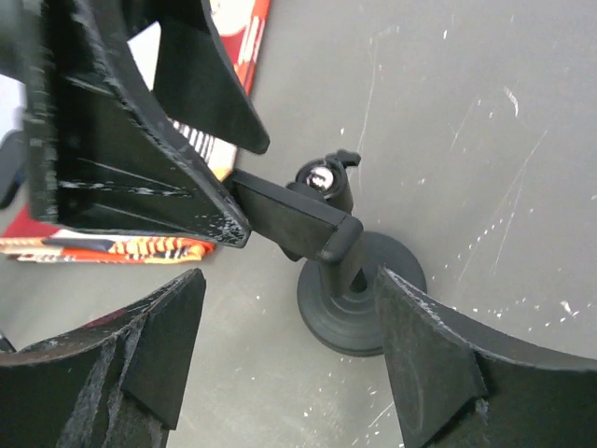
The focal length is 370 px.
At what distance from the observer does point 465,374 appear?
0.074 meters

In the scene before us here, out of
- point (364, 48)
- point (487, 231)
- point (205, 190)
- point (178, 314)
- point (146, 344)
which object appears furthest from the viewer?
point (364, 48)

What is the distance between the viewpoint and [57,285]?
0.427 m

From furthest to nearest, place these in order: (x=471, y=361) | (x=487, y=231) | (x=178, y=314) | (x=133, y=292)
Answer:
1. (x=133, y=292)
2. (x=487, y=231)
3. (x=178, y=314)
4. (x=471, y=361)

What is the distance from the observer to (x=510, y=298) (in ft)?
0.963

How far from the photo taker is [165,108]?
0.223 meters

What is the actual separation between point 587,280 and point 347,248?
9.94 inches

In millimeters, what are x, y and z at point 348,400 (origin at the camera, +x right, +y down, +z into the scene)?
(40, 139, 290)

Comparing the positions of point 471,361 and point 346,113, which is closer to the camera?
point 471,361

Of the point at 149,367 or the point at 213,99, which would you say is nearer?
the point at 149,367

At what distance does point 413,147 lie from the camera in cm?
38.6

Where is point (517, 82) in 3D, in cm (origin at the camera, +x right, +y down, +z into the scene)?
(23.6, -15.6, 39.0)

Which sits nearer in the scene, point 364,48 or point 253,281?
point 253,281

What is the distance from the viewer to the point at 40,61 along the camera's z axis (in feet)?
0.333

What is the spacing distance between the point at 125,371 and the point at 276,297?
26.4cm

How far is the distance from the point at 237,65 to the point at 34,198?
0.439 m

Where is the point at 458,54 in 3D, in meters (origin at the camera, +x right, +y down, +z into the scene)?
(0.191, -0.205, 0.431)

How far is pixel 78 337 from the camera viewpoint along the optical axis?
81 millimetres

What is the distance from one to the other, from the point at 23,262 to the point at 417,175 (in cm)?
48.8

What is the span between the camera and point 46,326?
40.4cm

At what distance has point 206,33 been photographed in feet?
0.639

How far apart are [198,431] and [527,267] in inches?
12.20

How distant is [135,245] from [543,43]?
0.507 metres
